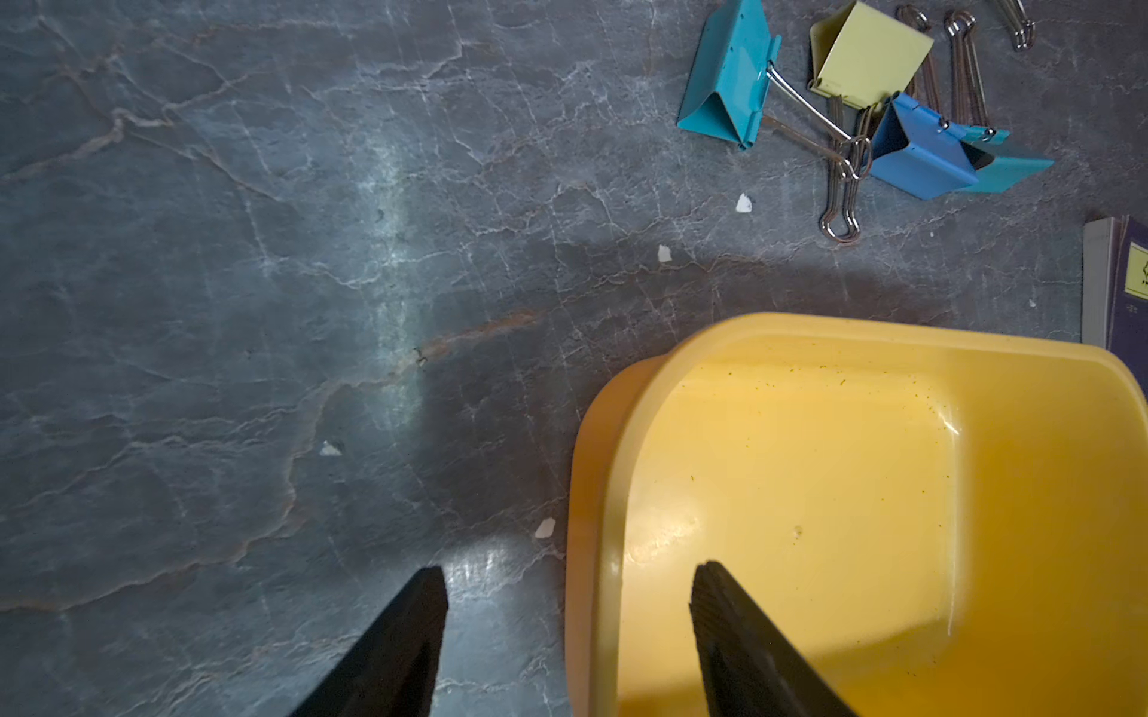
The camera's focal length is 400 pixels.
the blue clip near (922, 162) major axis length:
2 inches
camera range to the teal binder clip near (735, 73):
6 inches
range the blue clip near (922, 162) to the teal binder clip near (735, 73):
4 inches
